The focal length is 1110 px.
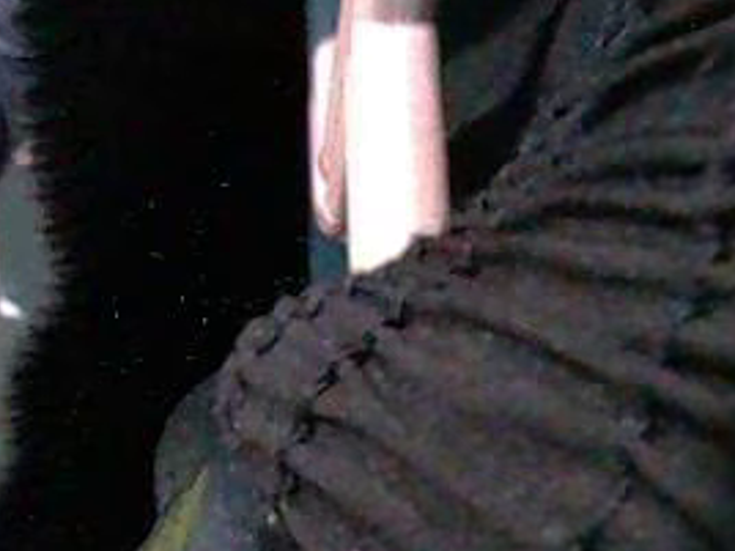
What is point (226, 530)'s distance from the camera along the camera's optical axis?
0.205 feet

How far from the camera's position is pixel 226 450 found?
6.9 centimetres

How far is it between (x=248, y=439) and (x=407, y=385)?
0.039 ft

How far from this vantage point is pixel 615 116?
0.208 ft

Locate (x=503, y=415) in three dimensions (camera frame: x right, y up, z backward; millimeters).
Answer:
(7, -7, -59)

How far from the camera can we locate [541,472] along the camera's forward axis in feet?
0.188

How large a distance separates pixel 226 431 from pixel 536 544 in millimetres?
23

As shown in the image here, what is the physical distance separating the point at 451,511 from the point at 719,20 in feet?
0.098

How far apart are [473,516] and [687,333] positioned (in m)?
0.014

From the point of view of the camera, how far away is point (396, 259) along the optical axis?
0.227 ft

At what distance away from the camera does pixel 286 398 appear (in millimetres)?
67

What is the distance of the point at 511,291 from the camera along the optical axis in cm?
6.2

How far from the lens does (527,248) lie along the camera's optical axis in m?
0.062

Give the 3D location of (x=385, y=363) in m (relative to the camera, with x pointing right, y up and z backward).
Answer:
(0.001, -0.005, -0.064)

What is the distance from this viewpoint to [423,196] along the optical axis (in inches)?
3.04

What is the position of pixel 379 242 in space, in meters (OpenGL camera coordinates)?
(0.001, 0.002, -0.077)
